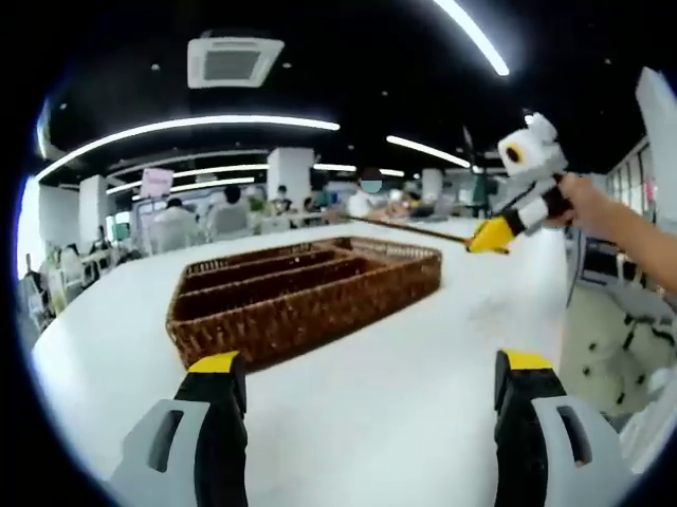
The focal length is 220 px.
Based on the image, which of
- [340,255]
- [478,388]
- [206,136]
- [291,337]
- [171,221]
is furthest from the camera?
[206,136]

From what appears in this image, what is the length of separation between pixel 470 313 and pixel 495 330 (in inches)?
1.72

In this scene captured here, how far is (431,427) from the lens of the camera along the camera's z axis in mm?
99

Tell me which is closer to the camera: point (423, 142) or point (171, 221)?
point (171, 221)

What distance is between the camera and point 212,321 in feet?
0.45

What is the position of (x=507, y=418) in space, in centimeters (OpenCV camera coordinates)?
(5.3, 5.7, 5.2)

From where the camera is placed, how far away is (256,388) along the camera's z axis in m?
0.13

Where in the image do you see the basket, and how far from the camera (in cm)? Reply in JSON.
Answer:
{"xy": [307, 316], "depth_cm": 18.8}

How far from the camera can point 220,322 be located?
14.0 cm

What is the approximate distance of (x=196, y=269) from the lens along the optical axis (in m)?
0.31

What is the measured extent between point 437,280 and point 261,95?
3.38 meters

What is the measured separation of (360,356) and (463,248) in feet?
1.59

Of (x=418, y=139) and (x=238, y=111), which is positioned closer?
(x=238, y=111)

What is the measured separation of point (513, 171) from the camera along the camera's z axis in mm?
215

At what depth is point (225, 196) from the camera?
1988 millimetres

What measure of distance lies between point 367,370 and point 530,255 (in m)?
0.55

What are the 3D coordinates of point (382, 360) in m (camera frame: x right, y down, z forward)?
(0.018, 0.081, 0.167)

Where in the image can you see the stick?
[407, 227]

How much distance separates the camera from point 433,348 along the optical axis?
178mm
